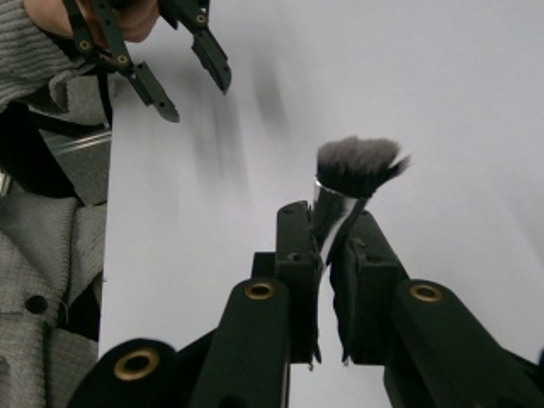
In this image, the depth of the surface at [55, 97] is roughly 38.0 cm.
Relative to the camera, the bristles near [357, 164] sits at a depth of 6.8 cm.
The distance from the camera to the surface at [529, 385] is 4.8 cm.
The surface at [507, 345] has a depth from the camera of 19.2 cm.
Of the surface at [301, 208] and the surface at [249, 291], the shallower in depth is the surface at [249, 291].
